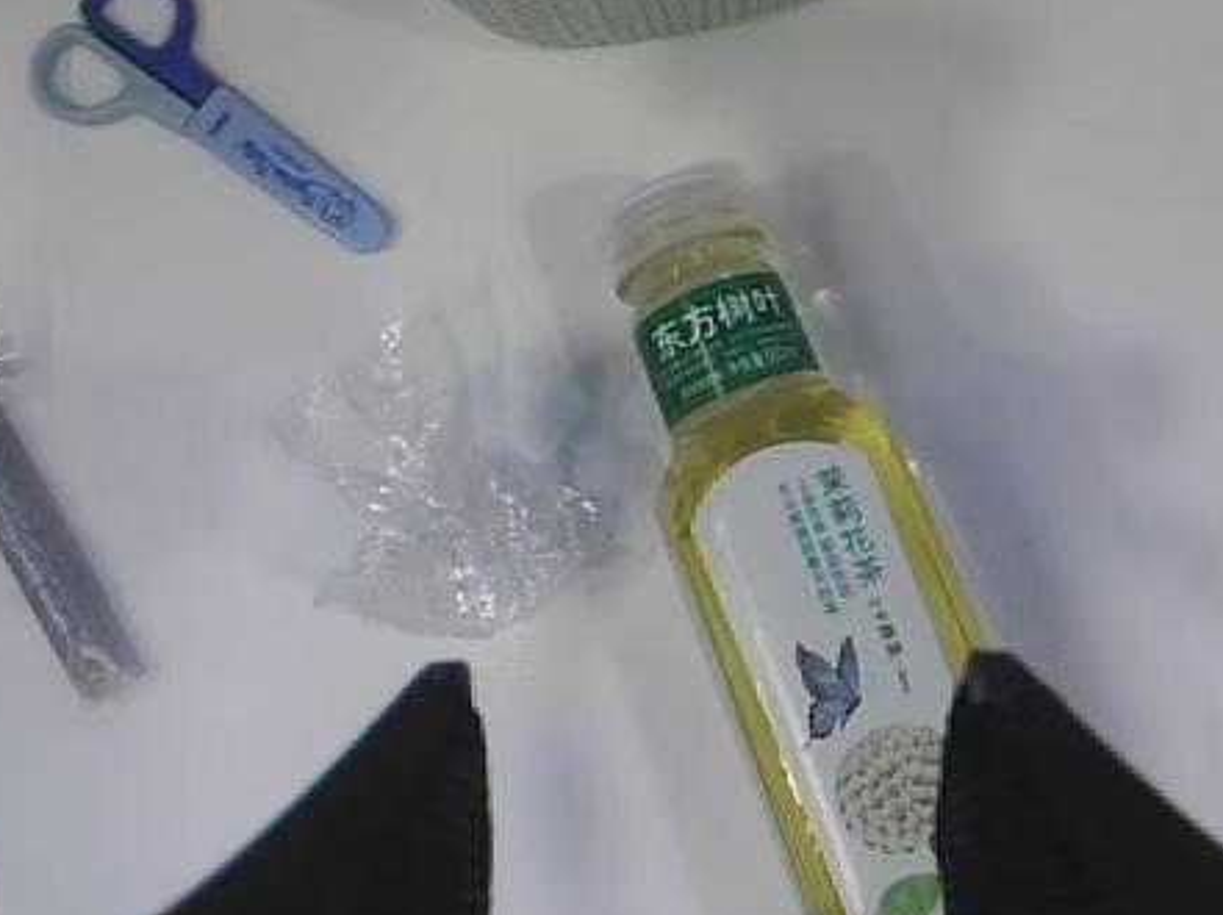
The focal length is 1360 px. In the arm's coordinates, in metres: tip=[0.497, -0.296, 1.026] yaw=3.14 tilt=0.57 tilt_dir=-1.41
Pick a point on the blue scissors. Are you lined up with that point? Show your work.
Blue scissors: pixel (217, 109)
Where the gripper would land: (772, 639)
Error right in the picture ≈ -0.161 m
Error up in the picture ≈ 0.151 m
Picture right, in the arm's axes = (cos(yaw), sin(yaw)) = (cos(3.14), sin(3.14)) = (-1.000, 0.002)
Picture up, in the arm's axes = (-sin(yaw), cos(yaw)) = (-0.002, -1.000)
Move = error right · picture right + error up · picture up = -0.161 · (-1.000, 0.002) + 0.151 · (-0.002, -1.000) = (0.161, -0.151) m
Target = tip + move = (0.497, -0.296) + (0.161, -0.151) = (0.658, -0.447) m
Distance to move = √(0.161² + (-0.151)²) = 0.221 m
Lined up (within 0.02 m)? 0.221 ≥ 0.02, so no
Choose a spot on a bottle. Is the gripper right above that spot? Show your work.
Bottle: pixel (797, 630)
Where the gripper would land: (772, 639)
Error right in the picture ≈ 0.005 m
Error up in the picture ≈ 0.001 m
Picture right, in the arm's axes = (cos(yaw), sin(yaw)) = (cos(3.14), sin(3.14)) = (-1.000, 0.002)
Picture up, in the arm's axes = (-sin(yaw), cos(yaw)) = (-0.002, -1.000)
Move = error right · picture right + error up · picture up = 0.005 · (-1.000, 0.002) + 0.001 · (-0.002, -1.000) = (-0.005, -0.001) m
Target = tip + move = (0.497, -0.296) + (-0.005, -0.001) = (0.492, -0.297) m
Distance to move = √((-0.005)² + (-0.001)²) = 0.005 m
Lined up (within 0.02 m)? 0.005 < 0.02, so yes
